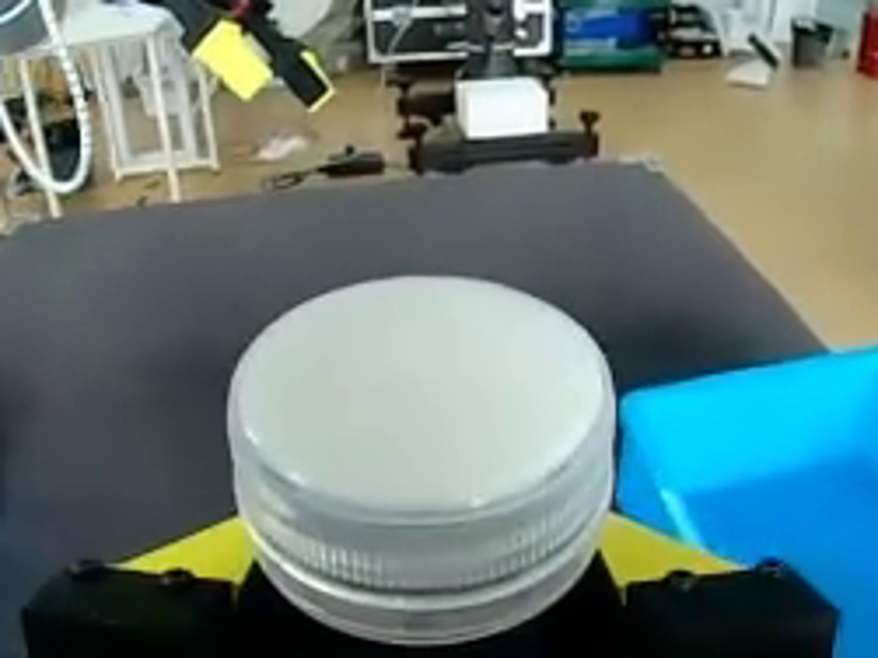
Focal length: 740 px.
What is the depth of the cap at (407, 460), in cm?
8.5
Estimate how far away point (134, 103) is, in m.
3.205
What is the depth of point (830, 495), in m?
0.339
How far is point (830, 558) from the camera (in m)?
0.304
